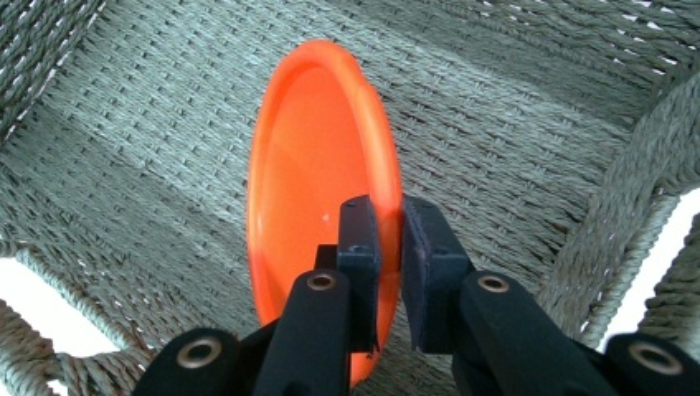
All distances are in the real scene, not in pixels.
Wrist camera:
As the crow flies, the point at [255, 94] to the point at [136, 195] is 109 millimetres.
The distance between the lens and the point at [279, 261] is 204 millimetres.
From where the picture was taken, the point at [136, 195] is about 249 millimetres away.
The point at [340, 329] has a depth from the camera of 59 millimetres.
